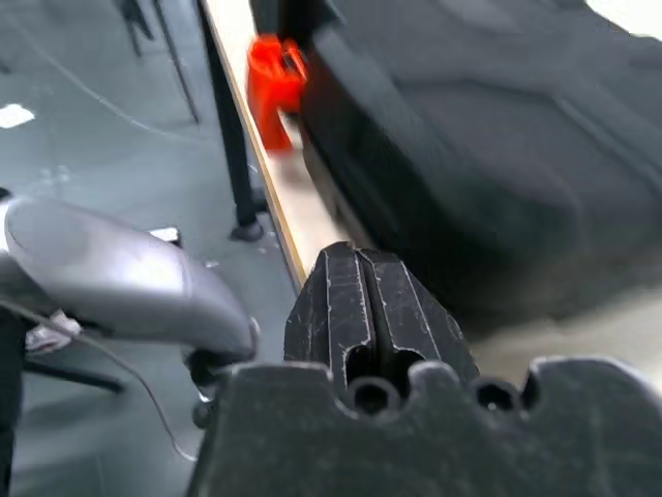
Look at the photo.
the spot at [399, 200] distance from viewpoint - 11.6 cm
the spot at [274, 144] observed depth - 18.4 cm
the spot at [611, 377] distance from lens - 5.0 cm
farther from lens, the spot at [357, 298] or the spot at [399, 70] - the spot at [399, 70]
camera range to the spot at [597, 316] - 14.7 cm
